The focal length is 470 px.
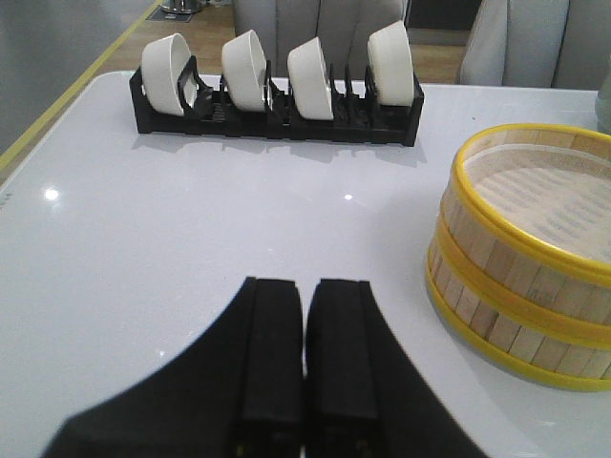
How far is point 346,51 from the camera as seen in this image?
1.45m

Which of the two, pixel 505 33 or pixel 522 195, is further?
pixel 505 33

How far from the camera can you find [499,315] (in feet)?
1.24

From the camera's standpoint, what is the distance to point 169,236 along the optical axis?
1.667 ft

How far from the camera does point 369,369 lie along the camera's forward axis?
3.30 inches

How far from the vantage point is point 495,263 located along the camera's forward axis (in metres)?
0.36

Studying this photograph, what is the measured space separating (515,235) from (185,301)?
0.29 meters

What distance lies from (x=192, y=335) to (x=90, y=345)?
0.274ft

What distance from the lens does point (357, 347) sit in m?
0.09

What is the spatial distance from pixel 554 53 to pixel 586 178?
0.69 m

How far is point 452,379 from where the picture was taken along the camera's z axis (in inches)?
15.29

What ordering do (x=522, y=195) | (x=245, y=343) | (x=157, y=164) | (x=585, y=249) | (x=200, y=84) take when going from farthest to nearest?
(x=200, y=84) → (x=157, y=164) → (x=522, y=195) → (x=585, y=249) → (x=245, y=343)

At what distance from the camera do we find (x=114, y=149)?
0.64m

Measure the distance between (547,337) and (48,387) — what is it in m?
0.39

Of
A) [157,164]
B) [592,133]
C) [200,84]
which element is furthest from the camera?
[200,84]

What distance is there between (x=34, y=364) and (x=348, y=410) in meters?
0.39

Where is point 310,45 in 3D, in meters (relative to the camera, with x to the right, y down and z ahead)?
(0.006, -0.224, 0.647)

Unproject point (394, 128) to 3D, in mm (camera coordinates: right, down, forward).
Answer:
(129, -116, 682)

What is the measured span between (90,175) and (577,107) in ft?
2.60

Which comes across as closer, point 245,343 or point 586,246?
point 245,343

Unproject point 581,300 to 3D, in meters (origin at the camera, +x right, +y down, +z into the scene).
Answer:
(0.194, 0.065, 0.333)

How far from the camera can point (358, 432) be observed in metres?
0.07

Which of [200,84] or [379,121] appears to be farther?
[200,84]
